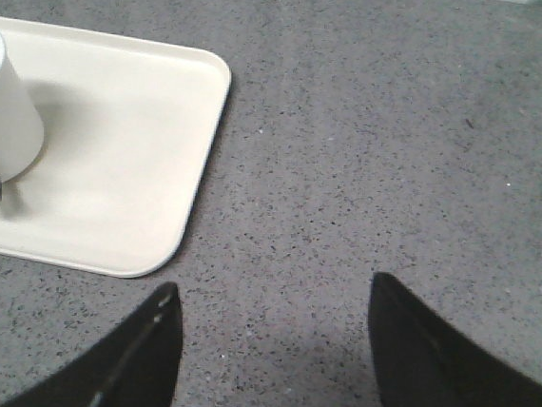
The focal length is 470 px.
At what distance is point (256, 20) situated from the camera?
1.533ft

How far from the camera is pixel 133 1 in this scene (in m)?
0.472

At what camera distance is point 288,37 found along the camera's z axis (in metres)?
0.457

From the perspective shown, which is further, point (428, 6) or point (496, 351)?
point (428, 6)

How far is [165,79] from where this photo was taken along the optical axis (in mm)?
411

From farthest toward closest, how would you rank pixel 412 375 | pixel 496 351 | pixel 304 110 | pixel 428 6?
pixel 428 6
pixel 304 110
pixel 496 351
pixel 412 375

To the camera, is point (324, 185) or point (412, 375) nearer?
point (412, 375)

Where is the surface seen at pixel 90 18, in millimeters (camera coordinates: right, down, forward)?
(-176, -180, 454)

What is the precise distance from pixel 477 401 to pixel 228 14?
1.528 feet

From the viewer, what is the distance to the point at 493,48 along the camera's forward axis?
1.528 ft

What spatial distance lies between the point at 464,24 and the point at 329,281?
12.97 inches

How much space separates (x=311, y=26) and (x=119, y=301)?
0.322m

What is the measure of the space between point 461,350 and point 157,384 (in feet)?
0.183

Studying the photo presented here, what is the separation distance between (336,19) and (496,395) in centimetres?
46.4

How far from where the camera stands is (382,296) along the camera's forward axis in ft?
0.337

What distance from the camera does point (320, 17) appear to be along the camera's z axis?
476 mm

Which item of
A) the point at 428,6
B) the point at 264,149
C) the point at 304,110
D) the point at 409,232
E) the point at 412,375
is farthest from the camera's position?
the point at 428,6

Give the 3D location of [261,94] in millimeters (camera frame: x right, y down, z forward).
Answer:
(-9, -97, 414)

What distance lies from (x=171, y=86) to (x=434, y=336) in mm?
366

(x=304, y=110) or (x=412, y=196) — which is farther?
(x=304, y=110)

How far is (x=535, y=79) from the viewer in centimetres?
44.4

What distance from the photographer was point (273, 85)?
0.421 metres

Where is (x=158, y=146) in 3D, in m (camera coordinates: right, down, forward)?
(-0.090, -0.045, 0.373)
